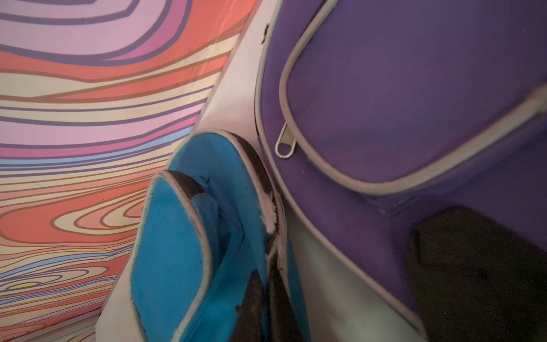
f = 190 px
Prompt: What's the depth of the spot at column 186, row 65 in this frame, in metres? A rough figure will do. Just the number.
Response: 0.21

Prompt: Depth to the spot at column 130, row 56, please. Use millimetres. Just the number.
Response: 185

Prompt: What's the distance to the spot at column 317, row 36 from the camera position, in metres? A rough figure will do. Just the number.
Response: 0.09

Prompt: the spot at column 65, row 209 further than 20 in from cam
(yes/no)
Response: No.

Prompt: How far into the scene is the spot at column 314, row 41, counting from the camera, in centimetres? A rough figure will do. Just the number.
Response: 9

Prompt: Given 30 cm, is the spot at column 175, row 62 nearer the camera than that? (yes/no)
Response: Yes.

